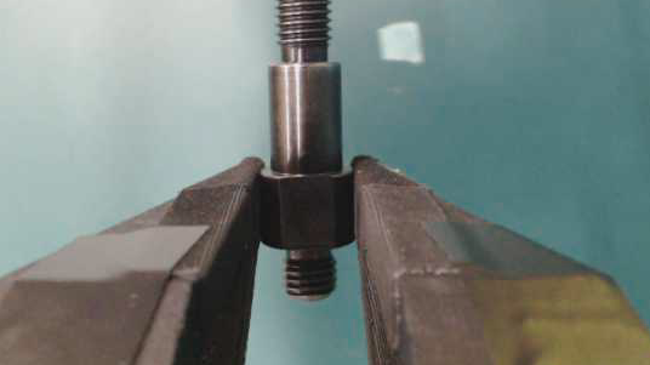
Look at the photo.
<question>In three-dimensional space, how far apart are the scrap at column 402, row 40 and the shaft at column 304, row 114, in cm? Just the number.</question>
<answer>10.2</answer>
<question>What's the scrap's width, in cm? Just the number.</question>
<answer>1.4</answer>
